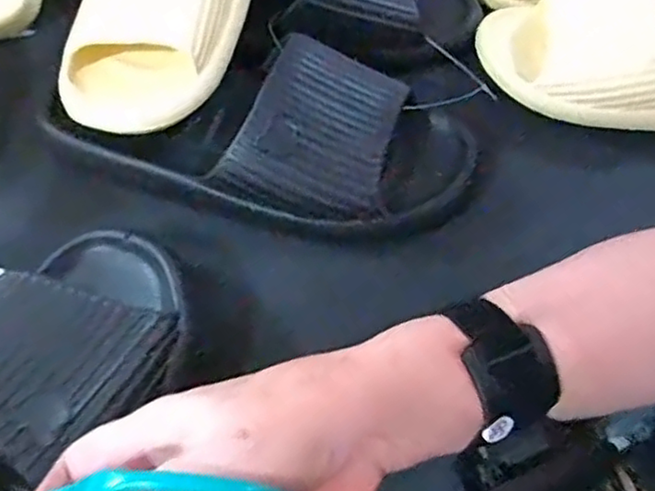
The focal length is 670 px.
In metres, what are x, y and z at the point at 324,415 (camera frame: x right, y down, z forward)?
(0.000, 0.056, 0.232)

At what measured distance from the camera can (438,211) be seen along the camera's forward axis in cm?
40.6

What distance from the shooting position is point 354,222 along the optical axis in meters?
0.397

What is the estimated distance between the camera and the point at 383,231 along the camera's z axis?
396 millimetres

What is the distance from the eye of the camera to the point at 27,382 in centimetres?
30.5

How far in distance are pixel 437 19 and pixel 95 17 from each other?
237 mm

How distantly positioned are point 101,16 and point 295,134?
15.1 cm

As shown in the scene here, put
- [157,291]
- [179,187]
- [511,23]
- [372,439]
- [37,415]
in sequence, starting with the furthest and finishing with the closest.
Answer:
[511,23] → [179,187] → [157,291] → [37,415] → [372,439]

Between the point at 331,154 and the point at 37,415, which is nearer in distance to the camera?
the point at 37,415

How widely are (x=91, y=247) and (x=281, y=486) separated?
21.1cm

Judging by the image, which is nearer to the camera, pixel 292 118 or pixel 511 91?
pixel 292 118

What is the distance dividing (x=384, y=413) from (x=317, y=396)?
2.5 cm

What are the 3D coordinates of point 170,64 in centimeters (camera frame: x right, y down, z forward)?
(-9.5, -11.1, 41.1)

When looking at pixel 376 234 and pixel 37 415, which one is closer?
pixel 37 415

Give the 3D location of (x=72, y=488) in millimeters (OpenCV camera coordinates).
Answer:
(-81, 78, 234)

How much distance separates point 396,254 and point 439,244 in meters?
0.027

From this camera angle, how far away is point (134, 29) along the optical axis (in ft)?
1.346

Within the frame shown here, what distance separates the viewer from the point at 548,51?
1.447 ft

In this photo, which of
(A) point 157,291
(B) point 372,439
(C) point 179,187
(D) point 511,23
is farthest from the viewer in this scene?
(D) point 511,23

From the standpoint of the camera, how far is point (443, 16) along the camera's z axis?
0.485 meters

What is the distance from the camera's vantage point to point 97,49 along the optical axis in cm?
41.8

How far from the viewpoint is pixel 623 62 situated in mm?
415

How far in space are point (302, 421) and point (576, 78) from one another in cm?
31.8
